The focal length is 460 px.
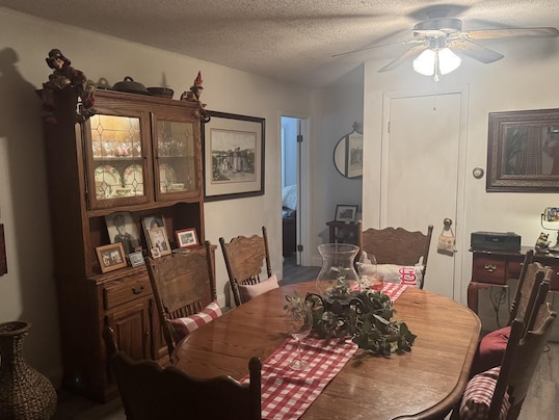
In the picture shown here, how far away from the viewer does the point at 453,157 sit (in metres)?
3.87

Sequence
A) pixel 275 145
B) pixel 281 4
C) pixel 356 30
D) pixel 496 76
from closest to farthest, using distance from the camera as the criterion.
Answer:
pixel 281 4
pixel 356 30
pixel 496 76
pixel 275 145

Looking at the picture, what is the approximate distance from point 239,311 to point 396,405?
99 centimetres

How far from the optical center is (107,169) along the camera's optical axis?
9.29ft

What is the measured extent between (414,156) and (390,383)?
9.35 ft

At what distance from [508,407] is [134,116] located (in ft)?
8.28

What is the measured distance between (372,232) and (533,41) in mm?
1938

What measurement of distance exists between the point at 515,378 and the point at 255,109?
3.83m

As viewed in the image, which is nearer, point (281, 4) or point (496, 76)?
point (281, 4)

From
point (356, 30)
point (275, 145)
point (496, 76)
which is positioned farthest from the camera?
point (275, 145)

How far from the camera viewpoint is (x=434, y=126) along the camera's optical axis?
154 inches

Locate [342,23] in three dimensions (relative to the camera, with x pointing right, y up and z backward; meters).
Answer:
(0.39, 1.17, -2.93)

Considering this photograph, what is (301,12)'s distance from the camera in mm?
2700

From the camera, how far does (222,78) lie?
13.8 ft

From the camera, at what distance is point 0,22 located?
2502 millimetres

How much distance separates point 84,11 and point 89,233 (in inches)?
50.9

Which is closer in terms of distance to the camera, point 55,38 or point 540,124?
point 55,38

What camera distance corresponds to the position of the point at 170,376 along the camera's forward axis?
3.35 feet

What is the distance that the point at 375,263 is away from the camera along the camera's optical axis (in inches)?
112

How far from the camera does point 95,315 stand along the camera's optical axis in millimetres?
2660

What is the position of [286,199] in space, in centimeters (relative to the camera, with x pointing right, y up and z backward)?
(10, 16, -690)

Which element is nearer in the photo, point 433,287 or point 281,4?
point 281,4

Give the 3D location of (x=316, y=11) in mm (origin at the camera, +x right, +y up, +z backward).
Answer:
(213, 1147, -2689)
